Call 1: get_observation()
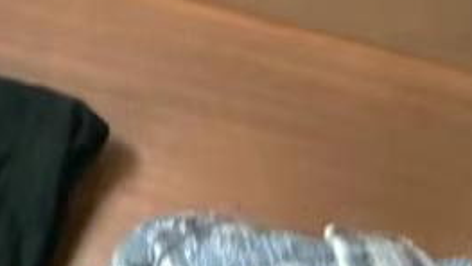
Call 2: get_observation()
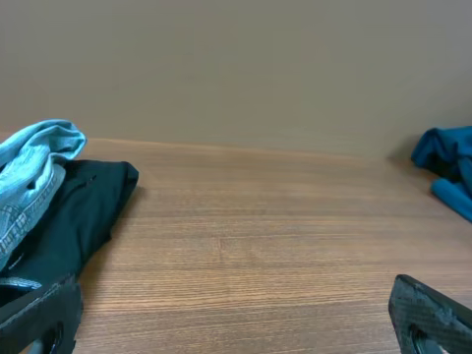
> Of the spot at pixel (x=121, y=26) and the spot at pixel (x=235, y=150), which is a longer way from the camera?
The spot at pixel (x=235, y=150) is the more distant one.
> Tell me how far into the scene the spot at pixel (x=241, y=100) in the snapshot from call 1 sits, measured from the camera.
Close to 43.7 cm.
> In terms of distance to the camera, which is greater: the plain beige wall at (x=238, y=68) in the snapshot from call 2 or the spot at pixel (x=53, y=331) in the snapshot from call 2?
I'd go with the plain beige wall at (x=238, y=68) in the snapshot from call 2.
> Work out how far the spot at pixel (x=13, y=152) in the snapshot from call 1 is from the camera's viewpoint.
Somewhere near 36.1 cm.
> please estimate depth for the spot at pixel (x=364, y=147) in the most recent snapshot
Looks like 70.1 cm.
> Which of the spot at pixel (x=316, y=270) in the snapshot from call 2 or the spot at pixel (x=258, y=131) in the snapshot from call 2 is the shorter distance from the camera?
The spot at pixel (x=316, y=270) in the snapshot from call 2 sits closer.
